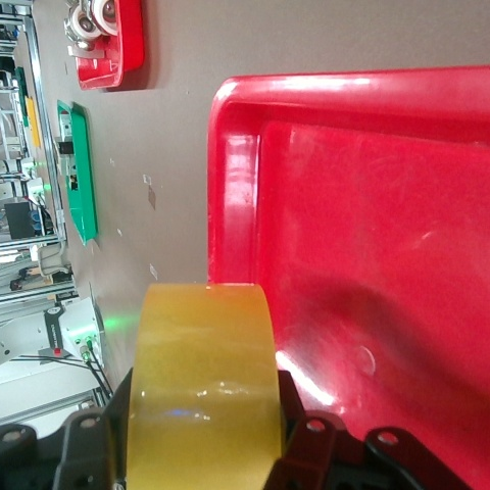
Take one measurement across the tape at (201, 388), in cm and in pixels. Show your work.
True size ~ 4.8 cm
Edges: (131, 386), (278, 386)
Size in pixels = 278 - 131 = 147 px
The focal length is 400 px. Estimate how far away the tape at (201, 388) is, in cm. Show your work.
Distance from the camera = focal length * true size / size in pixels = 400 * 4.8 / 147 = 13.1 cm
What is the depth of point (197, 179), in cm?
37.0
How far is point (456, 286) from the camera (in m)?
0.15
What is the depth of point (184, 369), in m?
0.13
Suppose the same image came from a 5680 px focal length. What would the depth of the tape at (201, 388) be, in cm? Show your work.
Distance from the camera = focal length * true size / size in pixels = 5680 * 4.8 / 147 = 185.5 cm
